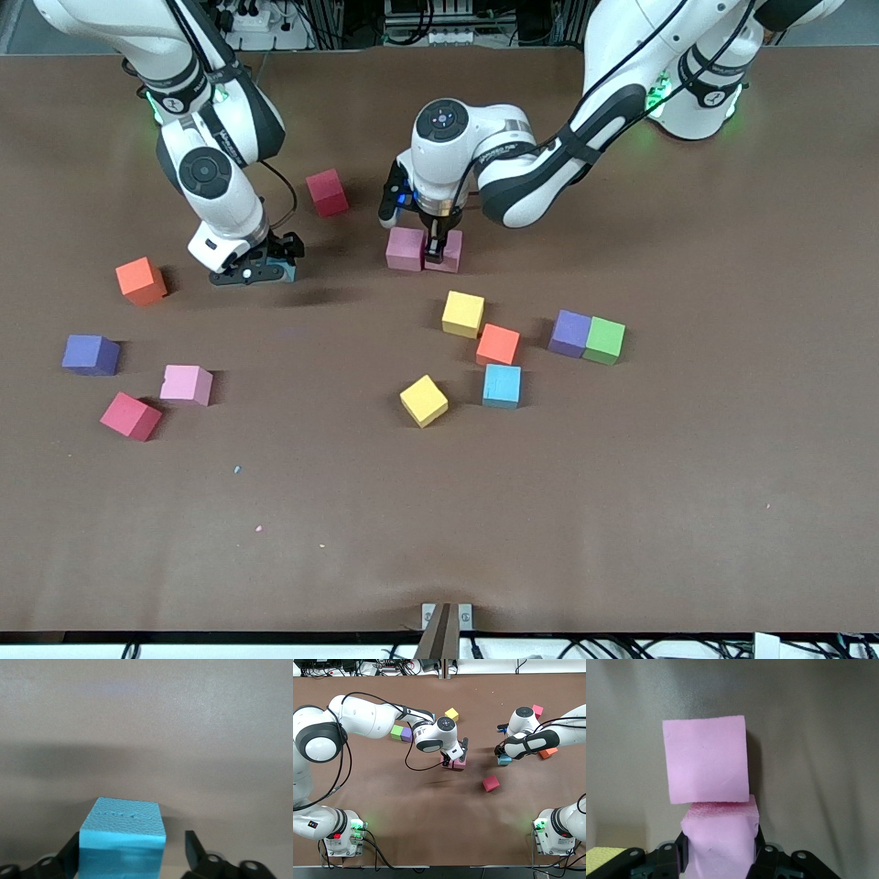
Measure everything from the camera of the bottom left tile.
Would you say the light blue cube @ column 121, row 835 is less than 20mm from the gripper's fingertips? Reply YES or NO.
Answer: NO.
